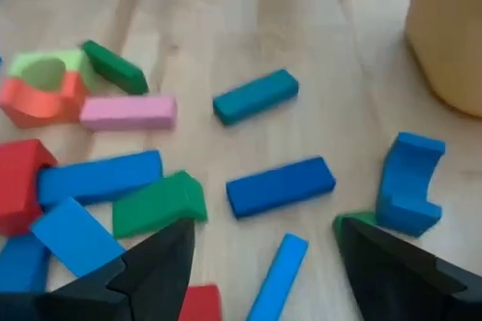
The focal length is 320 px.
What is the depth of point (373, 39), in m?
0.317
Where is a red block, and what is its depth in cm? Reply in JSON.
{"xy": [9, 209], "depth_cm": 19.1}
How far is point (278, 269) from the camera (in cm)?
17.3
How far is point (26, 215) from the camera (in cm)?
19.6
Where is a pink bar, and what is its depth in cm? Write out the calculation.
Position in the image: (127, 112)
Edge pixels: (81, 113), (176, 113)
Span in pixels = 176 - 81 = 95 px
Physical span: about 7.7 cm
Depth = focal length * physical span / span in pixels = 320 * 7.7 / 95 = 25.9 cm
